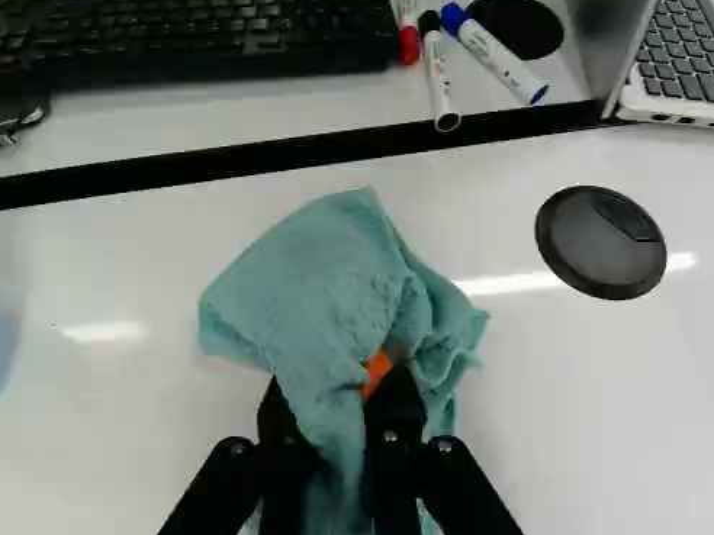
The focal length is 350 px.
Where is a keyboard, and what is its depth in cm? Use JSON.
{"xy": [150, 32], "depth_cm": 26.8}
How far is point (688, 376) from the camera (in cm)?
20.9
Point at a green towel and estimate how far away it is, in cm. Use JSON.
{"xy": [324, 300], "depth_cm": 12.1}
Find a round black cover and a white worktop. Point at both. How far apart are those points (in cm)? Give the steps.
Round black cover: at (601, 245), depth ≈ 23.8 cm
White worktop: at (106, 518), depth ≈ 18.5 cm
Gap in the image plane ≈ 34.5 cm
Depth gap = 23.8 − 18.5 = 5.3 cm
Straight-line distance = √(gap in the image plane² + depth gap²) = √(34.5² + 5.3²) = 34.9 cm
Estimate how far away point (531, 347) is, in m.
0.217
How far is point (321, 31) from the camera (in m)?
0.271
